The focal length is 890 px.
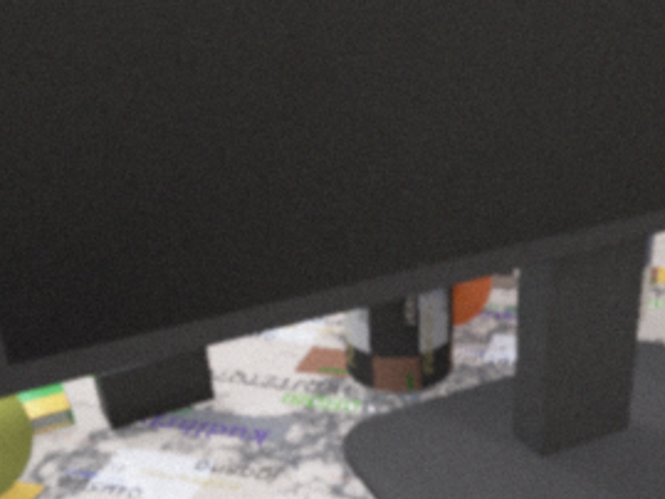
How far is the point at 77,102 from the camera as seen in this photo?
28.2 centimetres

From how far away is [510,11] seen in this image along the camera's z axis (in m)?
0.33

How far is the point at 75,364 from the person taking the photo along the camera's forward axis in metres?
0.31

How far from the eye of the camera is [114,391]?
49.4cm

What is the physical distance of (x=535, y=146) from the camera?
0.35m

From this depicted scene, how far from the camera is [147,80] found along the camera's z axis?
11.32 inches

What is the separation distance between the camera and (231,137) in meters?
0.30
